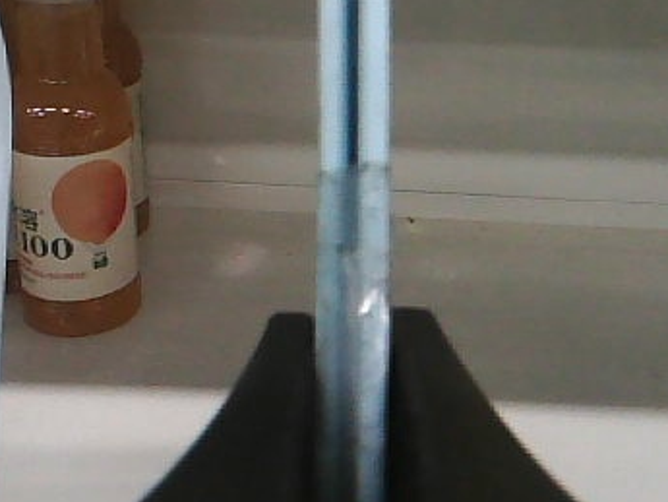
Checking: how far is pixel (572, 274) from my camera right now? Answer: 23.2 in
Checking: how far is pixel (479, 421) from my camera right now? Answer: 3.7 in
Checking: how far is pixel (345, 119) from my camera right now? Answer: 4.2 in
